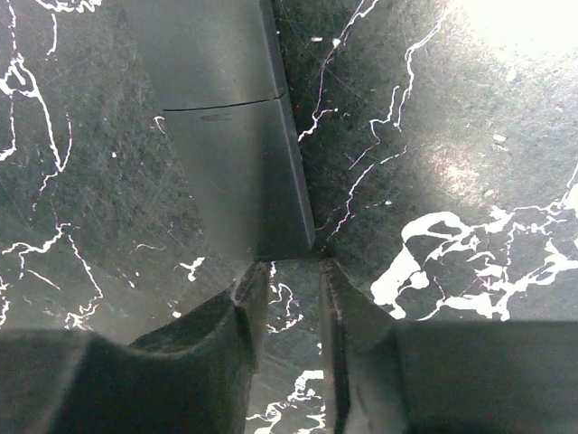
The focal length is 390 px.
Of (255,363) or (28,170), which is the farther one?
(28,170)

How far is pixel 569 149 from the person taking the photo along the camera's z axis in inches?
4.22

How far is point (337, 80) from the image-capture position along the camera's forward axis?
0.369 feet

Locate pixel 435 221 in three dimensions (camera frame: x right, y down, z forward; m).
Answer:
(0.050, 0.001, 0.130)

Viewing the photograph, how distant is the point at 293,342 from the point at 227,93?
11.8 centimetres

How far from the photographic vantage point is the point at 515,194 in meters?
0.118

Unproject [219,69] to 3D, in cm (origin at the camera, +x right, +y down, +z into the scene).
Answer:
(-1.8, -3.9, 10.6)

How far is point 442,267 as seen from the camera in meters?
0.139

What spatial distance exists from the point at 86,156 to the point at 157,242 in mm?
42

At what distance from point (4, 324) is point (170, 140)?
173mm

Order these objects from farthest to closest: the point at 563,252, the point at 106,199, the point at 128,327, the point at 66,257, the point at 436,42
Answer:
the point at 128,327 → the point at 66,257 → the point at 106,199 → the point at 563,252 → the point at 436,42

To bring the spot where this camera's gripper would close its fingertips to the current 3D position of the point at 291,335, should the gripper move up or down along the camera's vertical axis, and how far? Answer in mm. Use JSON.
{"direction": "down", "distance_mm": 35}

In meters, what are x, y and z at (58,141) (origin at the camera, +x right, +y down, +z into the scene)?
(-0.084, -0.027, 0.147)

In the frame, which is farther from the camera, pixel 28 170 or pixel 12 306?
pixel 12 306

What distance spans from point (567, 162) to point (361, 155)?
6.0 centimetres

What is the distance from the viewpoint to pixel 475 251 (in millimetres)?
133

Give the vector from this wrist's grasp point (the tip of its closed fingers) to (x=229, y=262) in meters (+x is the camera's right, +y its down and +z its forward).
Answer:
(-0.025, 0.000, 0.013)

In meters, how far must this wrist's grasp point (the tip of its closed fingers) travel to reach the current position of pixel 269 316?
0.037

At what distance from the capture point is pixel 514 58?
0.099m

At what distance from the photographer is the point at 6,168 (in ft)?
0.526

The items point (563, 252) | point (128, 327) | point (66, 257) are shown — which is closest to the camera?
point (563, 252)

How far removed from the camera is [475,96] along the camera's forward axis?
0.347ft

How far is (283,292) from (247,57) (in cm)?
9.6

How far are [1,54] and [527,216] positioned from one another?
17.9 cm

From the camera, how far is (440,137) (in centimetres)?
11.4

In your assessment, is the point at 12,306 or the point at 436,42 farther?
the point at 12,306

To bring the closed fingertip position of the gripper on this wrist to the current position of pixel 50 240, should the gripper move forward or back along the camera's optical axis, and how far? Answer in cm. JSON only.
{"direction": "forward", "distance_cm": 3.0}
